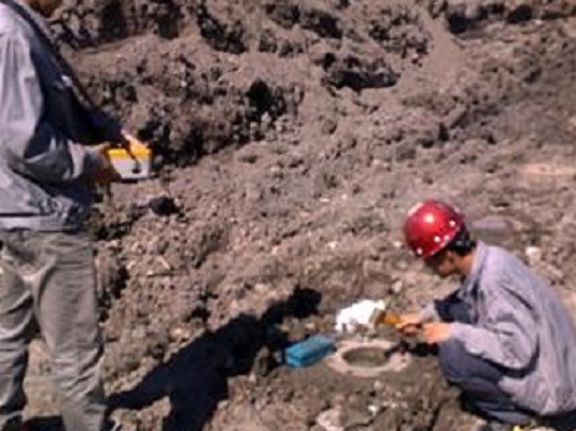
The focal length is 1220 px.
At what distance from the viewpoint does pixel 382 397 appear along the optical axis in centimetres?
578

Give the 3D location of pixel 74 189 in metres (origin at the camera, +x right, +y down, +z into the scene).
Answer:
(-0.83, -0.10, 4.77)

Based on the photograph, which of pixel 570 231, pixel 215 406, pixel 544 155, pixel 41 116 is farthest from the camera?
pixel 544 155

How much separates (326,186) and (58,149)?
12.9ft

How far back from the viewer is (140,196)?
768 centimetres

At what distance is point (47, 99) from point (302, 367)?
2.15m

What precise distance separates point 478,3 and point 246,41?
363cm

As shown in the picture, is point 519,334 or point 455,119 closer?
point 519,334

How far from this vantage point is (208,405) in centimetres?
575

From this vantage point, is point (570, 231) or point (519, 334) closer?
point (519, 334)

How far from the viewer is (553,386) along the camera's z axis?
207 inches

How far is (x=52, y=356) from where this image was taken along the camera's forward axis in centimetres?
487

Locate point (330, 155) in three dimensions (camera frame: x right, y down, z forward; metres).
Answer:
(0.31, -0.43, 8.68)

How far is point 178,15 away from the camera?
29.0 feet

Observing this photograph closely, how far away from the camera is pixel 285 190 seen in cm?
817

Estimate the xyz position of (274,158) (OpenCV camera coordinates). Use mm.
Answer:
(-93, -402, 8511)

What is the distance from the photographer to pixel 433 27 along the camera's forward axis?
11.4m

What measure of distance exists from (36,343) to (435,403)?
2107 millimetres

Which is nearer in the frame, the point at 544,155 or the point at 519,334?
the point at 519,334

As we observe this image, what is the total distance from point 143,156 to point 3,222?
65cm

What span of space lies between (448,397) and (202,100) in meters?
3.44

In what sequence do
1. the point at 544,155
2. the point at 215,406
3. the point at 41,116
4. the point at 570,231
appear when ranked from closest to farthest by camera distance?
1. the point at 41,116
2. the point at 215,406
3. the point at 570,231
4. the point at 544,155

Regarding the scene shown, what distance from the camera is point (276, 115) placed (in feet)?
29.5
